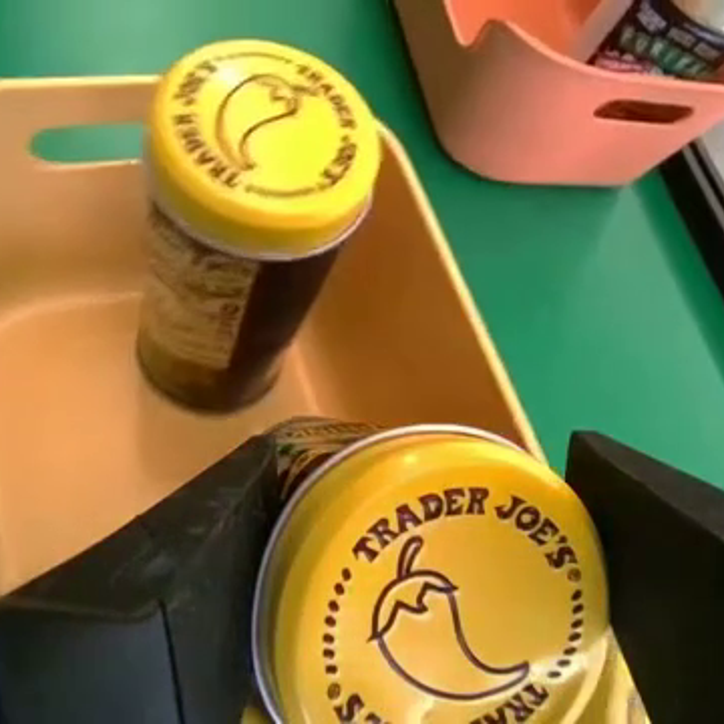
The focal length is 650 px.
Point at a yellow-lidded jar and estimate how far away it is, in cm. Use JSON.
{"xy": [264, 147], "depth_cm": 13.2}
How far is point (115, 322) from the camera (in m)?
0.222
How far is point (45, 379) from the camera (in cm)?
20.7
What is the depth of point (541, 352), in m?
0.279
